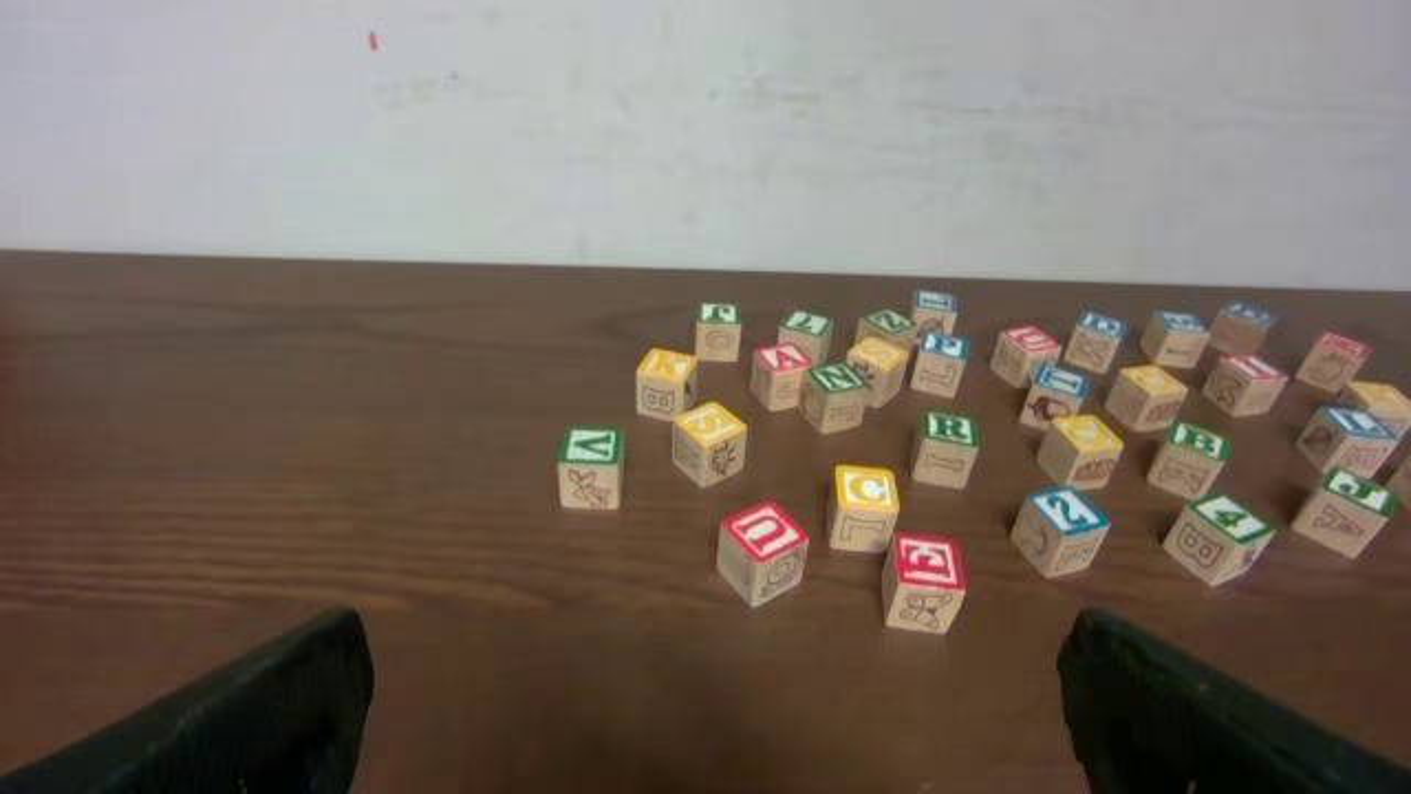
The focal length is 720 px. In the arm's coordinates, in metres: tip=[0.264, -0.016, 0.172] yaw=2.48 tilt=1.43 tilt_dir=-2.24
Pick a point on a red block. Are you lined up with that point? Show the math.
Red block: pixel (927, 578)
Where the gripper would land, going straight down: below the image
Gap right in the image: about 0.104 m
Gap up in the image: about 0.151 m
Image right, in the arm's axes = (cos(yaw), sin(yaw)) = (cos(2.48), sin(2.48)) = (-0.789, 0.614)
Image up, in the arm's axes = (-sin(yaw), cos(yaw)) = (-0.614, -0.789)
Move = gap right * image right + gap up * image up = 0.104 * (-0.789, 0.614) + 0.151 * (-0.614, -0.789) = (-0.175, -0.055) m
New position = tip + move = (0.264, -0.016) + (-0.175, -0.055) = (0.089, -0.071) m
Length of the move = sqrt((-0.175)^2 + (-0.055)^2) = 0.183 m
Lined up (within 0.02 m)? 0.183 >= 0.02, so no
